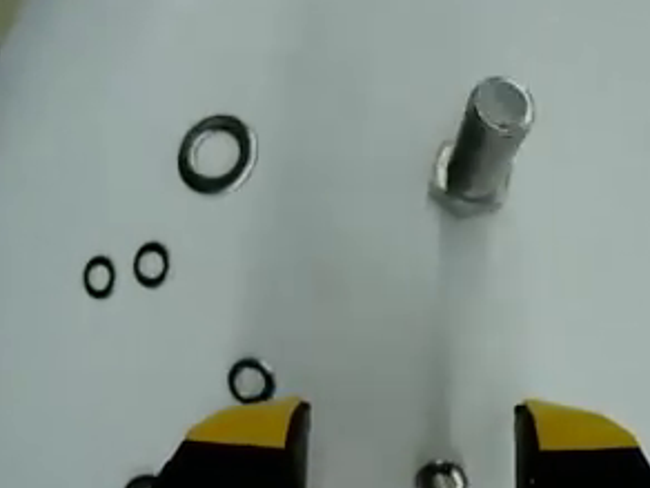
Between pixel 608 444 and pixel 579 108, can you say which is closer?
pixel 608 444

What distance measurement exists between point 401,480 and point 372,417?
2.7 centimetres

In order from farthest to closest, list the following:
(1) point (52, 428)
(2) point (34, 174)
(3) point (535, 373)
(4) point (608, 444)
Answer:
(2) point (34, 174), (1) point (52, 428), (3) point (535, 373), (4) point (608, 444)

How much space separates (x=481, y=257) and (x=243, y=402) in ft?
0.347

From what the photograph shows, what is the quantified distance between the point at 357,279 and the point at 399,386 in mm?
43

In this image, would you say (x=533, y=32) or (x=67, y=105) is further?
(x=67, y=105)

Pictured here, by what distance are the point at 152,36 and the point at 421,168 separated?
0.150 metres

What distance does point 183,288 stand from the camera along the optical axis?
0.184 m

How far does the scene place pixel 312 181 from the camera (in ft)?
0.609

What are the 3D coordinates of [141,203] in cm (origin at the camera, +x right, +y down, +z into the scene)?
(-8.0, -1.6, 19.4)

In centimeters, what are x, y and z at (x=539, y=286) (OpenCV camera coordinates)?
(8.1, 1.7, 16.6)

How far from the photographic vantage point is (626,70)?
0.582ft

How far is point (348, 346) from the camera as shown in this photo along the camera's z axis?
17.1cm

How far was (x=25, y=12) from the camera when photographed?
236 mm

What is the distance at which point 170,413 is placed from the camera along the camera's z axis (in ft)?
0.574

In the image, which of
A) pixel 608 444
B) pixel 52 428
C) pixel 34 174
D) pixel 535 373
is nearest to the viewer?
pixel 608 444

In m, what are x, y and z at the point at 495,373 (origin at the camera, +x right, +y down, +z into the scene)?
(0.061, 0.049, 0.162)

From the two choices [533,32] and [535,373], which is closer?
[535,373]

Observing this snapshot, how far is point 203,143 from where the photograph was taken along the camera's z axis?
195 mm

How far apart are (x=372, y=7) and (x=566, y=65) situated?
3.70 inches

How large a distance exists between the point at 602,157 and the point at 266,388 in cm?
16.5

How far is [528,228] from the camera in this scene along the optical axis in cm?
17.1

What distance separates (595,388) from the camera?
0.155 meters
